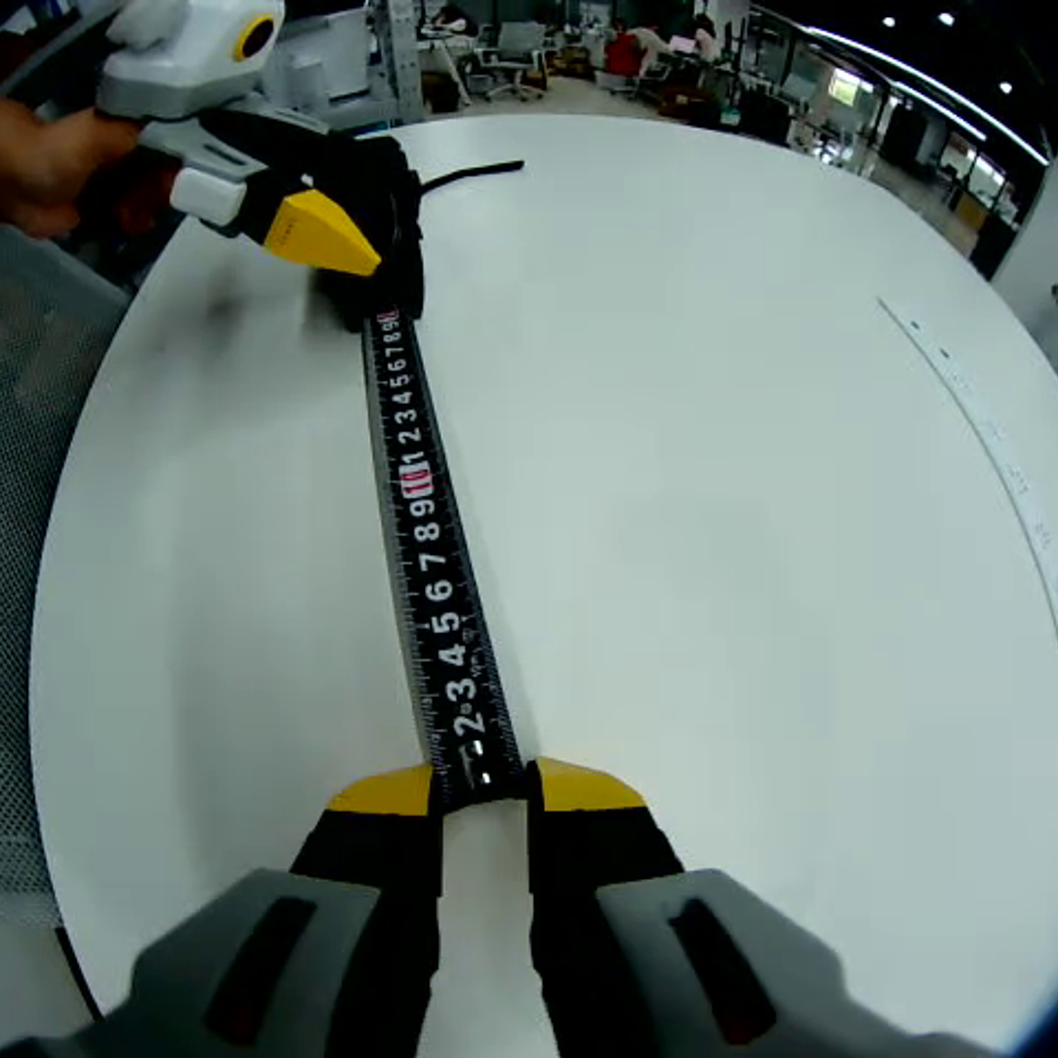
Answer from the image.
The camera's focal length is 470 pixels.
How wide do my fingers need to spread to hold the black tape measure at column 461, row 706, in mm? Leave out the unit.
22
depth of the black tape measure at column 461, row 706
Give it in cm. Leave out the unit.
11.6
